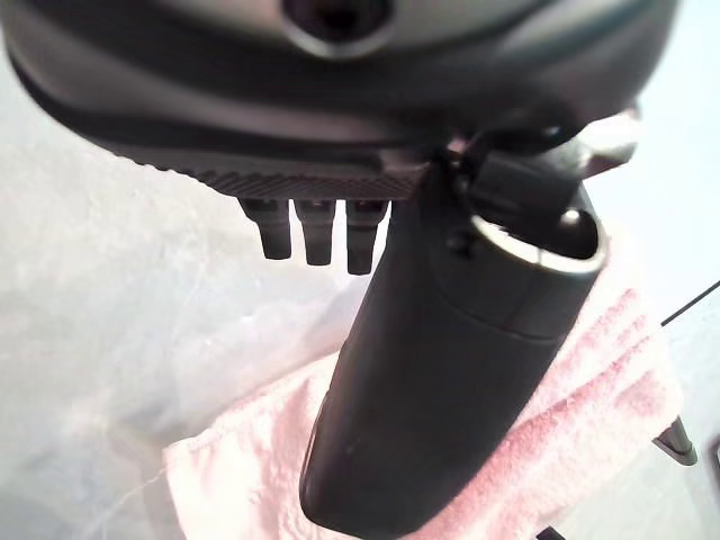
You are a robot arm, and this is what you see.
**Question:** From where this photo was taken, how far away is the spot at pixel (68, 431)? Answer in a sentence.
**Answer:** I'd estimate 24.4 cm.

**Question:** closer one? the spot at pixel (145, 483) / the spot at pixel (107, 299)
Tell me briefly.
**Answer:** The spot at pixel (107, 299), by the look of it.

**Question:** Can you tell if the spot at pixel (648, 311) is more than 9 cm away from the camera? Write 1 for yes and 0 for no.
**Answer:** 1

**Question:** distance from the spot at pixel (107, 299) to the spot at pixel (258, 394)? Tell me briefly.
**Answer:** Somewhere around 12.1 cm.

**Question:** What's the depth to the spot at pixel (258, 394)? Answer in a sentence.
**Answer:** The depth is 25.8 cm.

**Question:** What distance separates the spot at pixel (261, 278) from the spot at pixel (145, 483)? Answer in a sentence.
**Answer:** It's about 18.9 cm.

